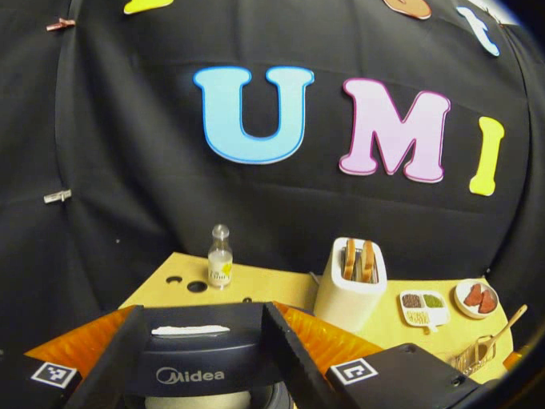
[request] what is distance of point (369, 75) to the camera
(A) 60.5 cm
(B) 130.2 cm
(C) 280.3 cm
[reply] A
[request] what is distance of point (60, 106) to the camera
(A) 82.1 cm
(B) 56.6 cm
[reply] B
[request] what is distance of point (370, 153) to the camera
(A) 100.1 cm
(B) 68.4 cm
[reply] B
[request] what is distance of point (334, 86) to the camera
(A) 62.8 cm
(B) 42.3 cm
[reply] A
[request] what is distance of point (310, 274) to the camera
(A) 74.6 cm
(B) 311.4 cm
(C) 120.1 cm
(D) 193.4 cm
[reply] A
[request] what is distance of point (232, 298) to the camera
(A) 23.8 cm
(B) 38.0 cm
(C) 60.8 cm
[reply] C
